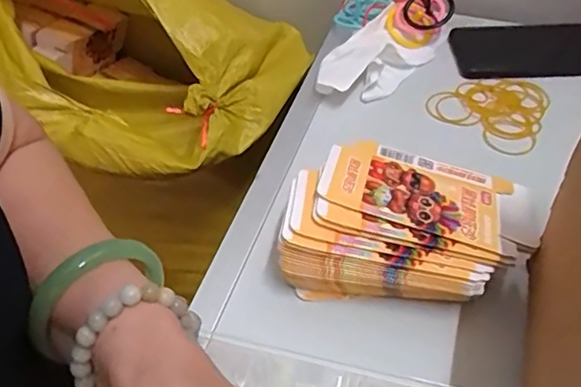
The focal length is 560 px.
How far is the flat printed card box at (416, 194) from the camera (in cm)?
38.6
